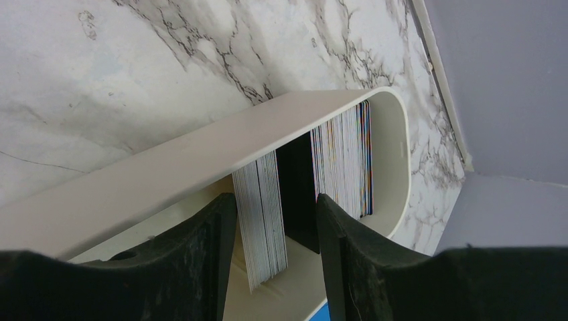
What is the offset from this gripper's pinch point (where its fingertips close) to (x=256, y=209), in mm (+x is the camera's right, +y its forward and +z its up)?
(-10, 4, -6)

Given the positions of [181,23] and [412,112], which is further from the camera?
[412,112]

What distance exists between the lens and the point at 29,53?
0.12 m

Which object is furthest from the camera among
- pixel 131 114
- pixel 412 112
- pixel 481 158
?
pixel 481 158

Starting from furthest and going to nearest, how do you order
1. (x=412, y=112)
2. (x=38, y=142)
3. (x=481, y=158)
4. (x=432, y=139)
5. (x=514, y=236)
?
(x=481, y=158)
(x=514, y=236)
(x=432, y=139)
(x=412, y=112)
(x=38, y=142)

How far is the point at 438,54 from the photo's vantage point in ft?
1.23

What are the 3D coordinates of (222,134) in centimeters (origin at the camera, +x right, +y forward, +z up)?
(-3.2, 15.0, 1.4)

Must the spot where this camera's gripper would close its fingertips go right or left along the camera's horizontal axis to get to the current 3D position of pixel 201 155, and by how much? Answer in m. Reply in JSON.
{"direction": "left", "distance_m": 0.032}

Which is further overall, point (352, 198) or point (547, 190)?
point (547, 190)

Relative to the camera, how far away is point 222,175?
106 millimetres

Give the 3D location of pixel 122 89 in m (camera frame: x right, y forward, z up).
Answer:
(-0.083, 0.147, 0.037)

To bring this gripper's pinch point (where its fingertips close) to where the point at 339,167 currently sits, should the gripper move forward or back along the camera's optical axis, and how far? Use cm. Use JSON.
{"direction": "forward", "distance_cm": 3.4}

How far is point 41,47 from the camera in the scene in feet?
0.41

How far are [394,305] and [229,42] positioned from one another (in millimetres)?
173

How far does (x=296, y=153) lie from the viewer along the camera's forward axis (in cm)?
16.8

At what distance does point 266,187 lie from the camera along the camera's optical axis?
155mm

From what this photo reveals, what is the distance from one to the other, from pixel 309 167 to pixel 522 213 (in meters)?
0.49

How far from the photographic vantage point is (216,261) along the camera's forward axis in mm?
105

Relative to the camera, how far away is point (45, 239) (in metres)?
0.09

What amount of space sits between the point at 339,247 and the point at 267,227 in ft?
0.27

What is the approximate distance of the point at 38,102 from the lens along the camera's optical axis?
126 mm

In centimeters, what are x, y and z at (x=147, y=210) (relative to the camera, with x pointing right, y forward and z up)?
(-4.4, 9.1, -1.5)

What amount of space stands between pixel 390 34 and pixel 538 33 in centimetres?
15.6

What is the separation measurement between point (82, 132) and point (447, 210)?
518 millimetres

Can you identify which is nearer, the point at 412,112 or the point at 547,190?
the point at 412,112

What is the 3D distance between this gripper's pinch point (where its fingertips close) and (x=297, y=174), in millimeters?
29

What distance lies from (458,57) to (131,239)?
0.41 metres
